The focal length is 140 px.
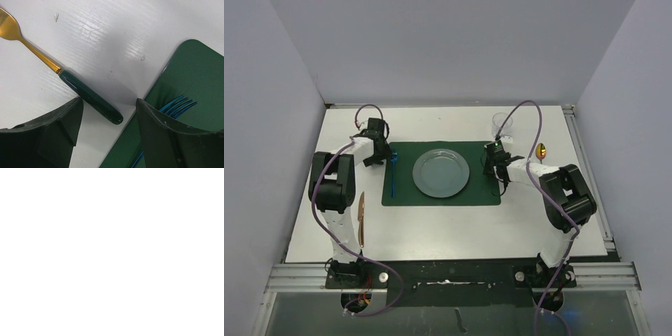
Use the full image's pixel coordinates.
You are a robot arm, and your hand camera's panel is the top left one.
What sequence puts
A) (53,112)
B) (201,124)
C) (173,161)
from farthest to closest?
(201,124)
(53,112)
(173,161)

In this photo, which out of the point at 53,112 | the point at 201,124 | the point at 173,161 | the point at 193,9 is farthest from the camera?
the point at 201,124

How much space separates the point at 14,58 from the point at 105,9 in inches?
4.02

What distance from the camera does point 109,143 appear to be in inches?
6.45

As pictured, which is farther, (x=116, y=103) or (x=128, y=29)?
(x=116, y=103)

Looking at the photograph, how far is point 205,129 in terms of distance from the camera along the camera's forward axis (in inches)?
6.16

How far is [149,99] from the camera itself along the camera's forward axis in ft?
0.48

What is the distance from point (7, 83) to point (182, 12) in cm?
18.9

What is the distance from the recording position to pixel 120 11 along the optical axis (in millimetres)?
124

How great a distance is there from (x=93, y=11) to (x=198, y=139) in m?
0.12

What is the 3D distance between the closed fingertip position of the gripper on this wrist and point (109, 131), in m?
0.04

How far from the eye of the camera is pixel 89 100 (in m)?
0.14

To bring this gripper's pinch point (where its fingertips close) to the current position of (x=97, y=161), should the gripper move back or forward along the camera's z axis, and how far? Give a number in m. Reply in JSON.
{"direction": "forward", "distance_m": 0.023}

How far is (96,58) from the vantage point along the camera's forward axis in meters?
0.14

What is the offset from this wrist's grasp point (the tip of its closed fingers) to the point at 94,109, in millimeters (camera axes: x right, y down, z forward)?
(-17, 10, 2)

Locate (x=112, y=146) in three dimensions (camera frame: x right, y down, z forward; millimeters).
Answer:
(-1, 75, 165)

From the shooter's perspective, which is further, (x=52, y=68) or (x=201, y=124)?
(x=201, y=124)

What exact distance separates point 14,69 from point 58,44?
0.05 metres

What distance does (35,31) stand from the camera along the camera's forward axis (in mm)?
128

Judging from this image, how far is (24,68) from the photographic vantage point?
13.8cm

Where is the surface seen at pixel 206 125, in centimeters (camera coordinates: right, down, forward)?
(10.6, 4.6, 15.5)

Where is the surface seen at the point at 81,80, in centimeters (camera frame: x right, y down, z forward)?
(-3.3, -0.5, 14.2)

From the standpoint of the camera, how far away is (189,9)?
12.3 cm

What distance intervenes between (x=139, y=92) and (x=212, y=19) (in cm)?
9.5

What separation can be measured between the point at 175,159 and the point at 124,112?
0.09 m

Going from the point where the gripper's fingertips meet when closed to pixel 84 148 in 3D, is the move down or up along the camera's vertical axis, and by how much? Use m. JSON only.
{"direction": "down", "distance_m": 0.060}

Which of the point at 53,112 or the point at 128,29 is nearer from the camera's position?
the point at 53,112
